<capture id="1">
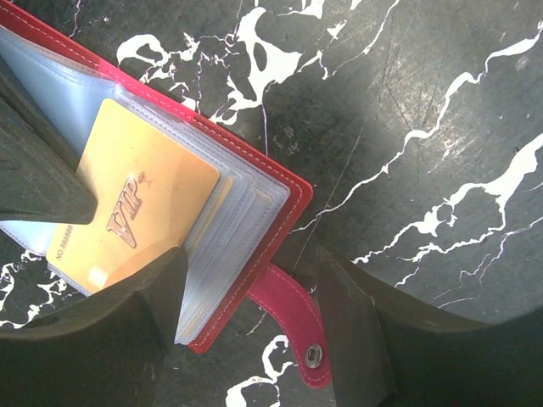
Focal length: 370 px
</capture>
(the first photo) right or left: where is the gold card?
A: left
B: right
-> A
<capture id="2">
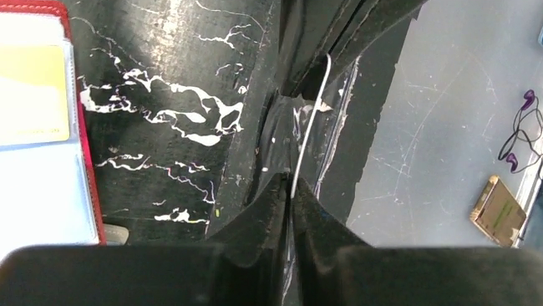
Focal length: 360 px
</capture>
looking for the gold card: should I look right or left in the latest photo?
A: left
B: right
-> A
